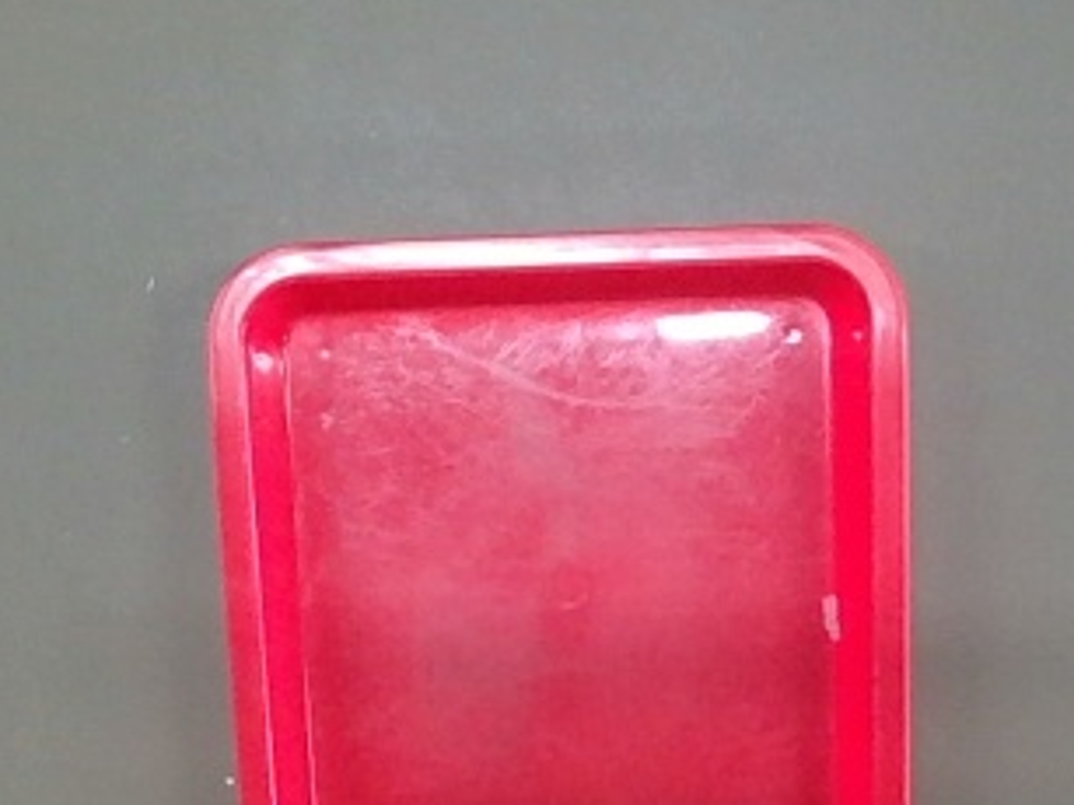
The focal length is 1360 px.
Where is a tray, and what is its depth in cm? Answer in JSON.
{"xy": [557, 645], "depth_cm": 56.0}
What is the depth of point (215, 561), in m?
0.557
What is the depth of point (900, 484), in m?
0.532
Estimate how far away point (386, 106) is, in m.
0.531
